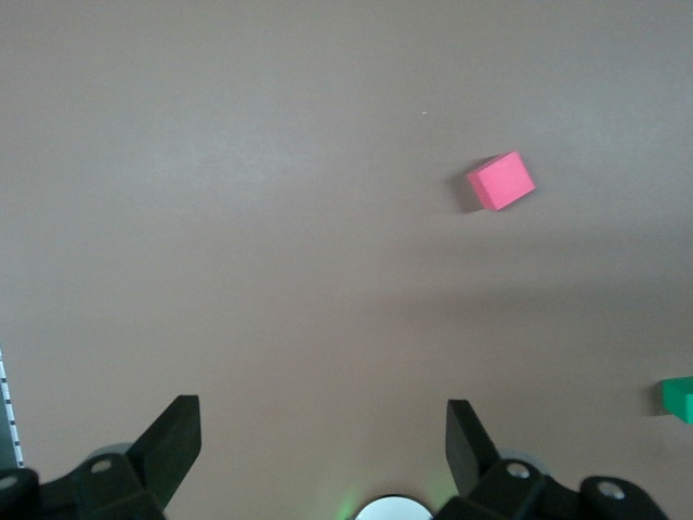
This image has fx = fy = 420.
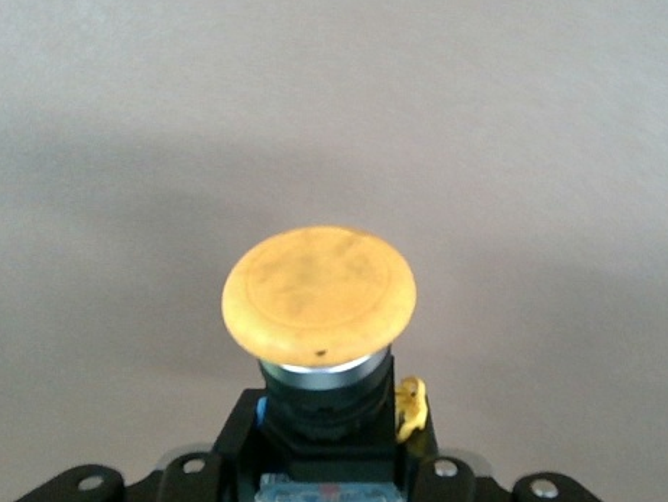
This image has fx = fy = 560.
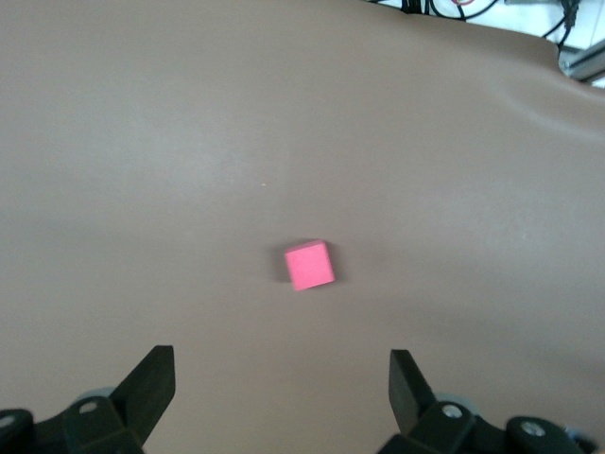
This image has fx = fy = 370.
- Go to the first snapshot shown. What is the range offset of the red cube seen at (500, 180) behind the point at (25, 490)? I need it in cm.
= 47.7
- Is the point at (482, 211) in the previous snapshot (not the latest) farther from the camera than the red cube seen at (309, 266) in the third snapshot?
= no
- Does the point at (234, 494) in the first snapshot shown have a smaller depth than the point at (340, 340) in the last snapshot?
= no
